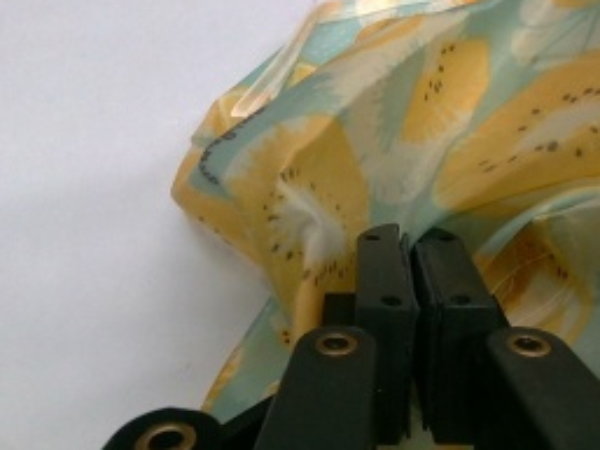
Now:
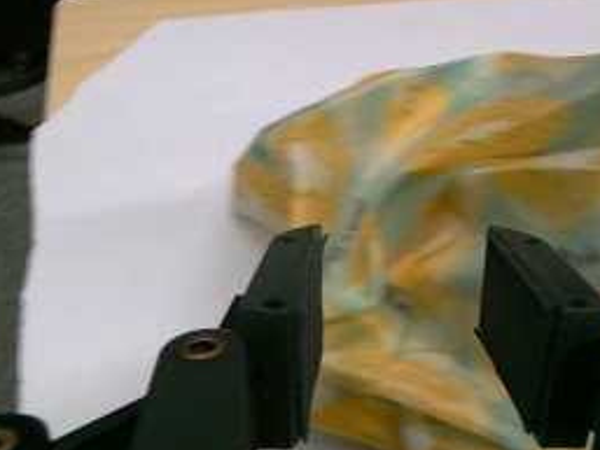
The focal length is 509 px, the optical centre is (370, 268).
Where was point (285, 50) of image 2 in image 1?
out of view
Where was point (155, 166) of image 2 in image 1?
[76, 129]
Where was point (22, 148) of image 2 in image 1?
out of view
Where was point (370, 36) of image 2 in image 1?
out of view
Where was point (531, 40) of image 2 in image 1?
out of view
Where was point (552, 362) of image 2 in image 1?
on the gripper
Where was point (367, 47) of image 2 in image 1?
out of view
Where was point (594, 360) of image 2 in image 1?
on the gripper
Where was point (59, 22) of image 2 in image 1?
out of view
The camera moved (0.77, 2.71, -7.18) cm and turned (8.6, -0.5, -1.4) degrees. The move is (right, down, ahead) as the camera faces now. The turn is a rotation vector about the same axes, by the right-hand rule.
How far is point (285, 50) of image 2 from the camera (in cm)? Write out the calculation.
Match in image 1: out of view, so can't triangulate
Depth ~ 33.2 cm
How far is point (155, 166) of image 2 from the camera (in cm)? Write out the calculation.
Match in image 1: (76, 129)
Lens distortion: small
Without the rotation = (76, 129) rotated by (-8.6, 0.5, 1.4) degrees = (93, 202)
Disparity in x = 93 - 155 = -62 px
Pixels from centre = 93 - 370 = -277 px
Depth = (focal length * move right - pixels from centre * move ahead) / disparity = (509 * 0.77 - (-277) * (-7.18)) / (-62) = (391.93 - 1988.86) / (-62) = -1596.93 / (-62) = 25.8 cm
